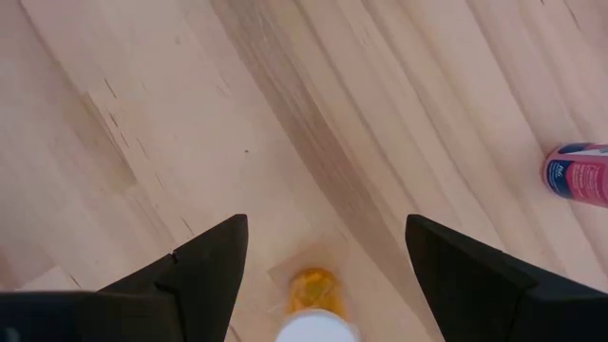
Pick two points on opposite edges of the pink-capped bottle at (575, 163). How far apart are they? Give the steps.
Actual span ≈ 3.6 cm
Endpoints: (575, 143), (575, 199)
Apparent span = 199 − 143 = 56 px
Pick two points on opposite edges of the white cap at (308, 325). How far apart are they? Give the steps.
Actual span ≈ 3.4 cm
Endpoints: (284, 325), (349, 325)
Apparent span = 349 − 284 = 65 px
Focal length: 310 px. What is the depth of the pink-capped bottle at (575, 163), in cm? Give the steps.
Depth = focal length × actual span ÷ apparent span = 310 × 3.6 ÷ 56 = 19.9 cm
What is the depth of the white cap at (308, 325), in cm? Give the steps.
Depth = focal length × actual span ÷ apparent span = 310 × 3.4 ÷ 65 = 16.2 cm
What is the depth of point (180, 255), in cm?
7.3
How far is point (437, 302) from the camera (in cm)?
8.8
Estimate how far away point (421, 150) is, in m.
0.214
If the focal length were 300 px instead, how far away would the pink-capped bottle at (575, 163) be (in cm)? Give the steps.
Depth = focal length × actual span ÷ apparent span = 300 × 3.6 ÷ 56 = 19.3 cm
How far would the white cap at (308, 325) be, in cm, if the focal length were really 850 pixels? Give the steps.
Depth = focal length × actual span ÷ apparent span = 850 × 3.4 ÷ 65 = 44.5 cm
